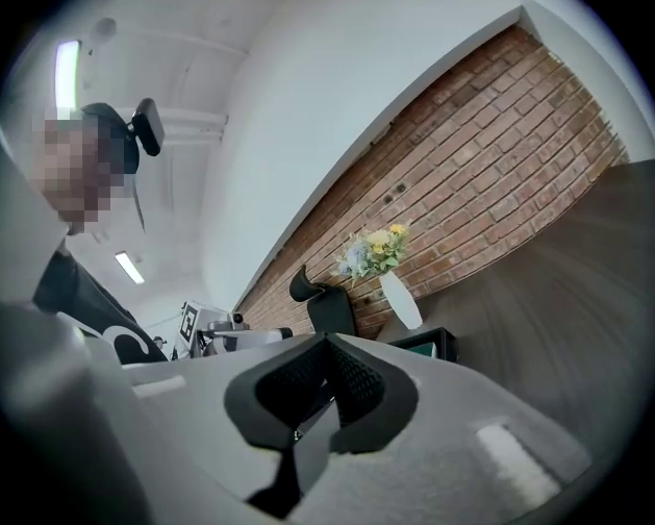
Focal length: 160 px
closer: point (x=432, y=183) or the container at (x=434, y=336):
the container at (x=434, y=336)
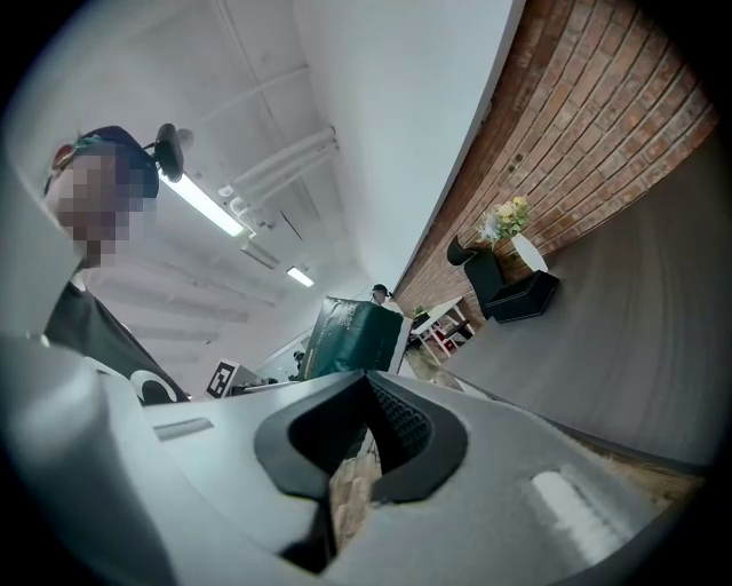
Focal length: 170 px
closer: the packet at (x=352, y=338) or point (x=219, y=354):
the packet at (x=352, y=338)
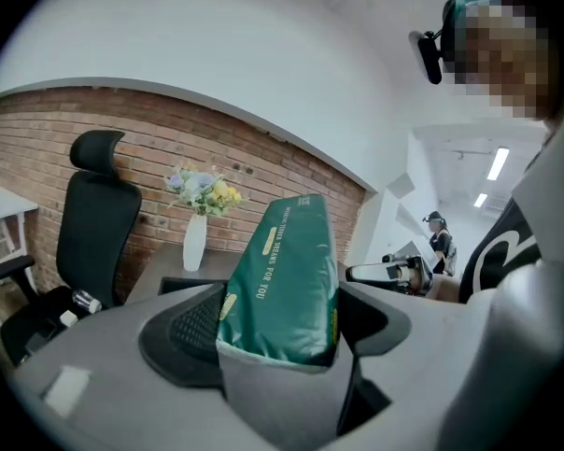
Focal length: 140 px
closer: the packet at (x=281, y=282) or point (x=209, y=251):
the packet at (x=281, y=282)
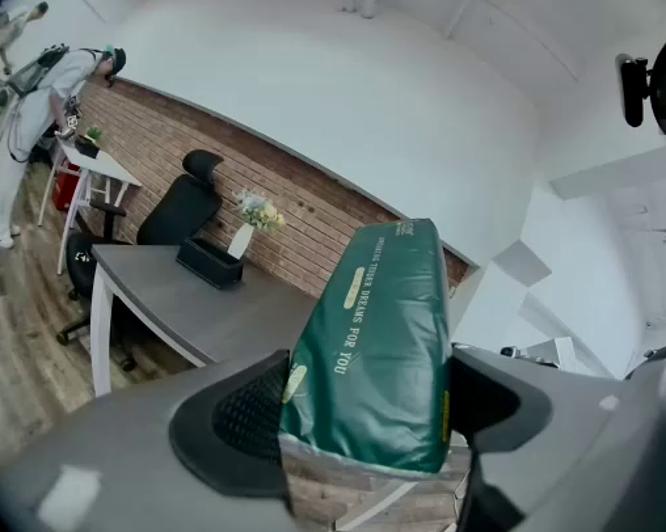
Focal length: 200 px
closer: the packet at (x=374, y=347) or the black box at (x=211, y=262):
the packet
